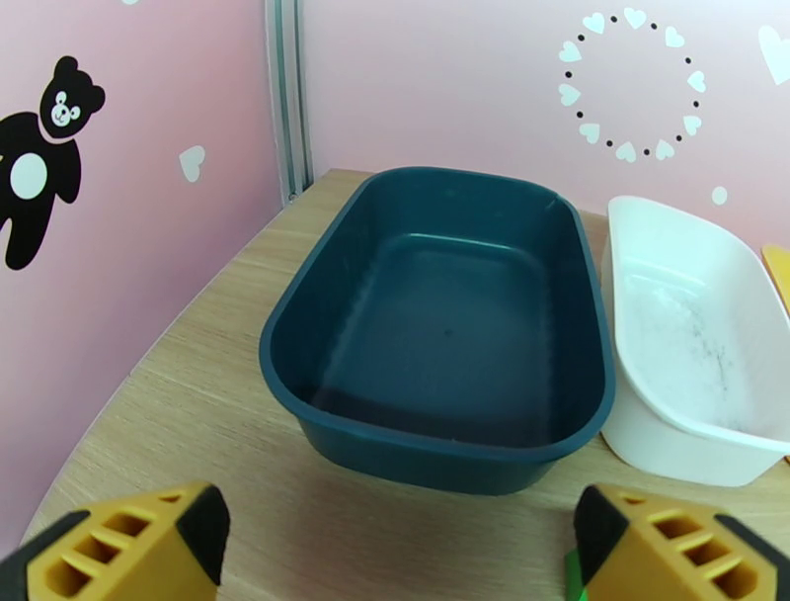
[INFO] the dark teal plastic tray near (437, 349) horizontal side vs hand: right
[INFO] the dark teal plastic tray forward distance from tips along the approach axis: 7 inches
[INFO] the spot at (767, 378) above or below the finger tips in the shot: above
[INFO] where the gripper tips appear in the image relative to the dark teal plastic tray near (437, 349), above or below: below
